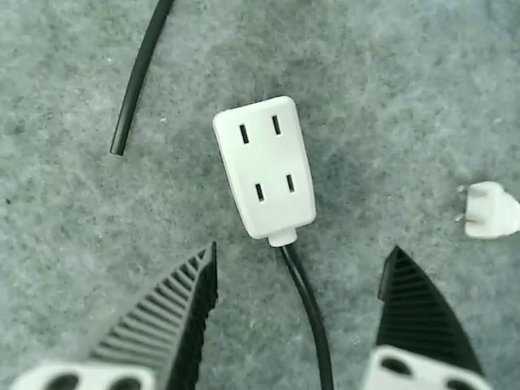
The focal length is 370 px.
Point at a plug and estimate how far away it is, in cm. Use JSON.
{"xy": [258, 134], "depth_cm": 13.0}
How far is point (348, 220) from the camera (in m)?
0.161
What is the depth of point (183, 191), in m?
0.151
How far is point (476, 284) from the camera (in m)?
0.170
